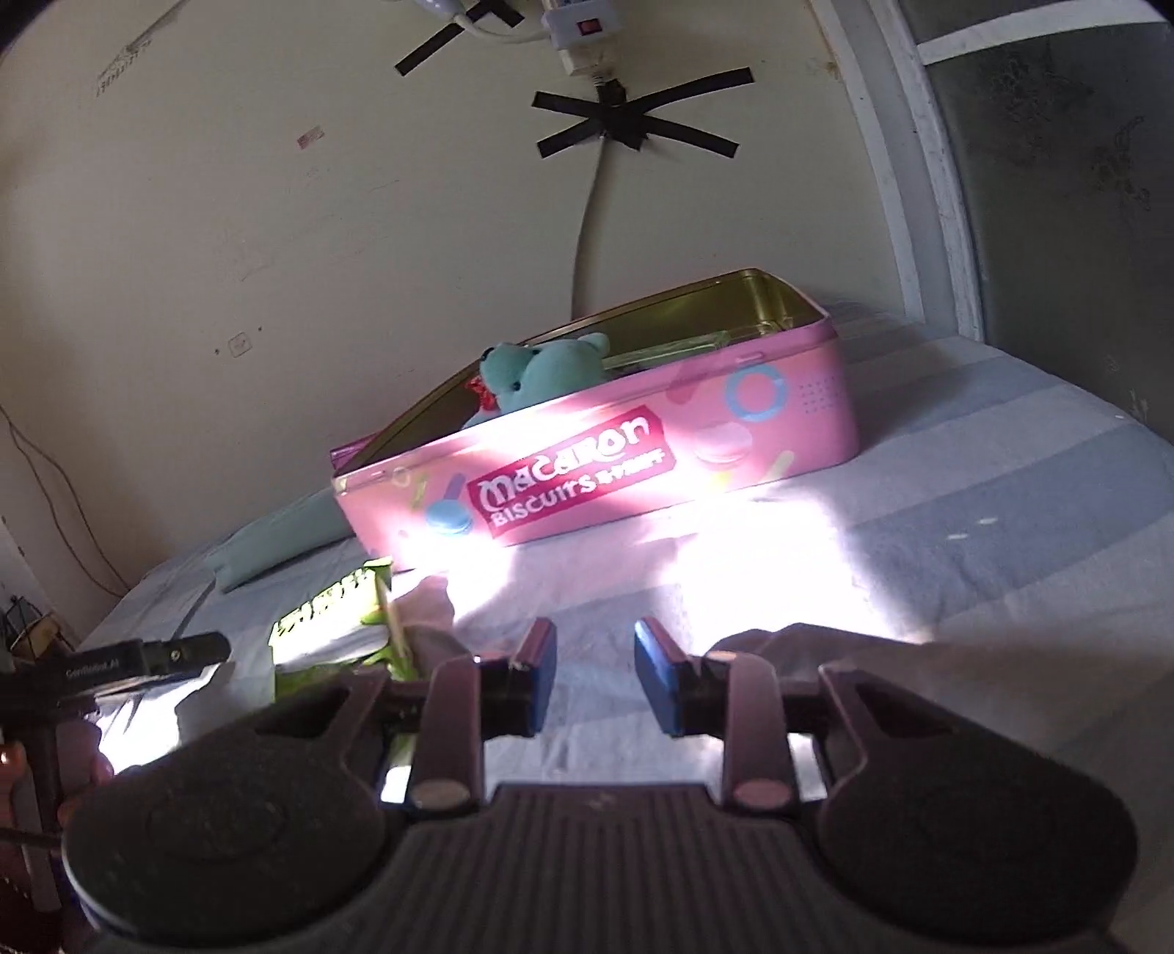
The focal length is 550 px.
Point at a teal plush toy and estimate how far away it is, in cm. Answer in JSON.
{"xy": [523, 376], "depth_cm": 33.4}
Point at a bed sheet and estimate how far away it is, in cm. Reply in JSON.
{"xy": [996, 531], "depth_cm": 16.9}
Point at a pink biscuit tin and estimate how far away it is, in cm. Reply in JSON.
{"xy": [752, 412], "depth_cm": 24.1}
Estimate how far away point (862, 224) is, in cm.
48.1
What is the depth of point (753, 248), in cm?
50.0
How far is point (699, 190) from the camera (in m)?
0.472
